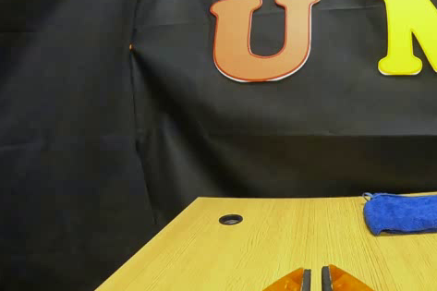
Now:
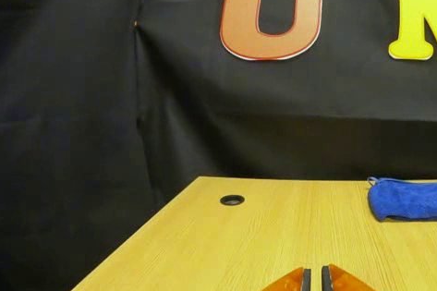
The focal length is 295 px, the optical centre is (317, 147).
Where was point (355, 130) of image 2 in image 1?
[348, 147]
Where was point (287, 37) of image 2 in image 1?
[279, 58]
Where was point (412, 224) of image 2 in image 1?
[407, 237]
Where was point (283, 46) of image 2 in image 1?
[275, 67]
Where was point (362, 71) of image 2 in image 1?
[353, 89]
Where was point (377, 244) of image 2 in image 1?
[372, 257]
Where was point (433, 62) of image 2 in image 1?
[423, 76]
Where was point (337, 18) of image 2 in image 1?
[327, 36]
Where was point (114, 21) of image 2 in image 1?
[109, 45]
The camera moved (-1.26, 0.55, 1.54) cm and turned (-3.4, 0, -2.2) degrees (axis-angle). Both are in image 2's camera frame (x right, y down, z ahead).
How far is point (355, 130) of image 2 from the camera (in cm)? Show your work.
Same point in image 1: (348, 147)
Lens distortion: small
With the camera's turn undone = (348, 147) rotated by (3.4, 0, 2.2) degrees = (348, 131)
Disparity in x = 348 − 355 = -7 px, too small to triangulate
Estimated depth ≈ 69.7 cm
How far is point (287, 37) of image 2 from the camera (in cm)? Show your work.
Same point in image 1: (279, 58)
Lens distortion: too large to triangulate
Estimated depth ≈ 67.7 cm
